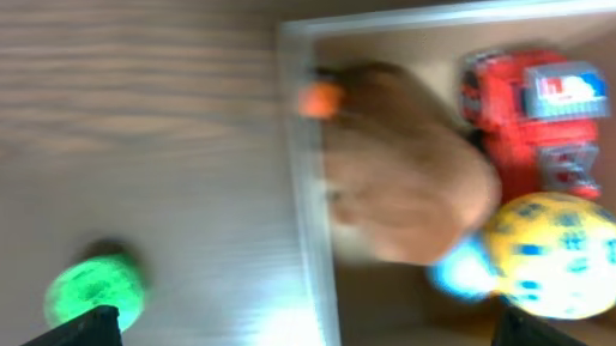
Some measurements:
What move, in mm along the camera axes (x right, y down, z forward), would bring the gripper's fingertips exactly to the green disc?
-126, 25, 149

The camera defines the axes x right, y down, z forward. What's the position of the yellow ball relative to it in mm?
124, 25, 186

